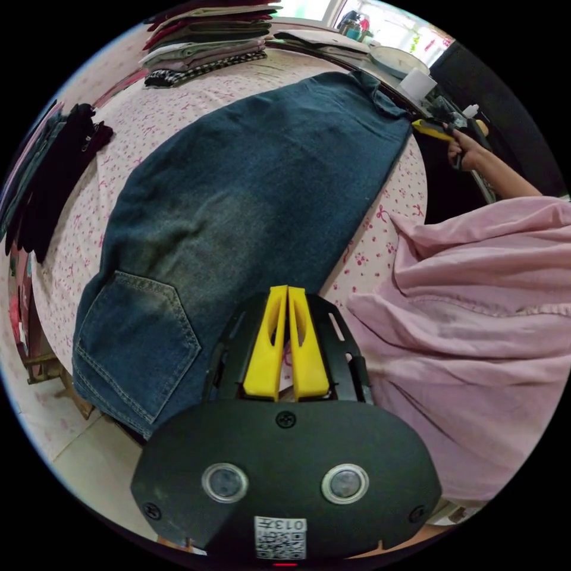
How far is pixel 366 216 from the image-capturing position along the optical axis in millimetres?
210

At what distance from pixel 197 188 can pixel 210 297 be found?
5.06 inches

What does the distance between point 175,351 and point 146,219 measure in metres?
0.152

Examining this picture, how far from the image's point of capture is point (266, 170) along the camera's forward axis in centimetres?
17.7

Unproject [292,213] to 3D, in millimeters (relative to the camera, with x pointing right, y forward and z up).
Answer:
(5, 183, 88)

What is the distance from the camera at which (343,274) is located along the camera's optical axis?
201 mm

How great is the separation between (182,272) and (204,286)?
31 millimetres

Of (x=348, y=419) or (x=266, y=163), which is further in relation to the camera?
(x=266, y=163)

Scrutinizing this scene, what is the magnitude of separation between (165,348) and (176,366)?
2.5 centimetres

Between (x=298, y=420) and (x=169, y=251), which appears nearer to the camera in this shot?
(x=298, y=420)

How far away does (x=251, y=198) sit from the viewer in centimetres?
17.4

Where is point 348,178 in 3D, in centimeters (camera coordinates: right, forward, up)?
(8.5, 19.6, 15.6)

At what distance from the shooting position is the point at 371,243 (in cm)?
20.9

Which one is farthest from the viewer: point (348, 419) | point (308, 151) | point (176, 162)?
point (308, 151)

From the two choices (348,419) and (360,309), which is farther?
(360,309)

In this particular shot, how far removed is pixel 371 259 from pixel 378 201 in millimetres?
98

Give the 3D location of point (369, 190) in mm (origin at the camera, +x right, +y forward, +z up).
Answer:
(117, 201, 143)

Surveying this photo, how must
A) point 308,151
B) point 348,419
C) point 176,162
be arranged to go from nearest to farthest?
1. point 348,419
2. point 176,162
3. point 308,151

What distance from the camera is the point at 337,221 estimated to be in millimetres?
192

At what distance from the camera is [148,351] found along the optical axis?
14.8cm

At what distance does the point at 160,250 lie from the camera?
0.151 metres

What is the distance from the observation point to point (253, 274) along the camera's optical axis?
0.176 meters

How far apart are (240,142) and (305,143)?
9.2cm
